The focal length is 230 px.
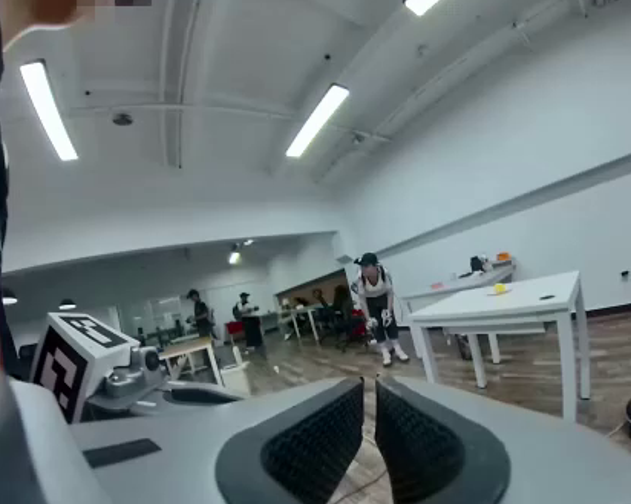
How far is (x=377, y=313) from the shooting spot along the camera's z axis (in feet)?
8.35

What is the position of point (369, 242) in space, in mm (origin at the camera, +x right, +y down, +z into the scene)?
(976, -171, 4104)

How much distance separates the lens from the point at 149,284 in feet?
17.59

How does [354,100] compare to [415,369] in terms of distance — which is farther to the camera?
[354,100]

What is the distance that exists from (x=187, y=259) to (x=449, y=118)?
20.802 feet

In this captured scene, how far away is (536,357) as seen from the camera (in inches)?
48.60

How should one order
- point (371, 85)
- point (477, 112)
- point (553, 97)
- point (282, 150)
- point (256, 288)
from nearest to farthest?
point (553, 97) → point (477, 112) → point (371, 85) → point (282, 150) → point (256, 288)

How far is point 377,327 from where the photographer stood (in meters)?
2.54

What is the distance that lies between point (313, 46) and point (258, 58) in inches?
22.86

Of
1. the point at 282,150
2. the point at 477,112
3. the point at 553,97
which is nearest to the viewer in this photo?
the point at 553,97

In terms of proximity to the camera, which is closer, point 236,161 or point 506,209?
point 506,209

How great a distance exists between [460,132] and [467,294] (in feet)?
7.21

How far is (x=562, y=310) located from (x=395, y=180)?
124.58 inches

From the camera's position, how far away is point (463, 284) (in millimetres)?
1868

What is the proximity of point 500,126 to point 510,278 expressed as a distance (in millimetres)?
1759

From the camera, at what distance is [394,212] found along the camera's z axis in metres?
3.47

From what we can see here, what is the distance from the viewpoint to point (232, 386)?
257.6 centimetres

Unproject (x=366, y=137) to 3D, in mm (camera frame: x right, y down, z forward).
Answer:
(719, -1743, 3231)

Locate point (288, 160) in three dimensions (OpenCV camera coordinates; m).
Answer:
(-0.502, -1.605, 3.984)

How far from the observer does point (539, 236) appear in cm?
172.9

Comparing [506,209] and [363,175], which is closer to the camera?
[506,209]

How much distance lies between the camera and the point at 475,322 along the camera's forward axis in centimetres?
84.5

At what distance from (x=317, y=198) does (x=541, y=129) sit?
12.356ft
